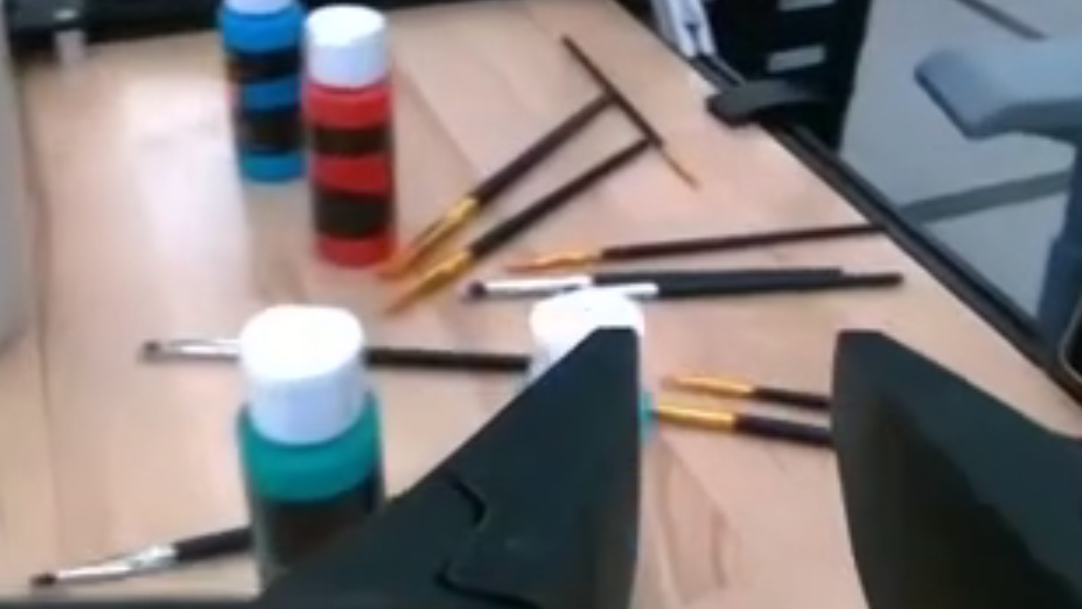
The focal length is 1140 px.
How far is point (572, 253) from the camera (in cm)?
46.1
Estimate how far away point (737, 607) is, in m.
0.322
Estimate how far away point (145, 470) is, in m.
0.348
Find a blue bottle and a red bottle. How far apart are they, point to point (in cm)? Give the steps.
Blue bottle: at (260, 12), depth ≈ 45.6 cm
Red bottle: at (344, 29), depth ≈ 40.5 cm
Offset in the image plane ≈ 5.0 cm
Depth offset = 45.6 - 40.5 = 5.1 cm
Straight-line distance = √(offset in the image plane² + depth offset²) = √(5.0² + 5.1²) = 7.1 cm
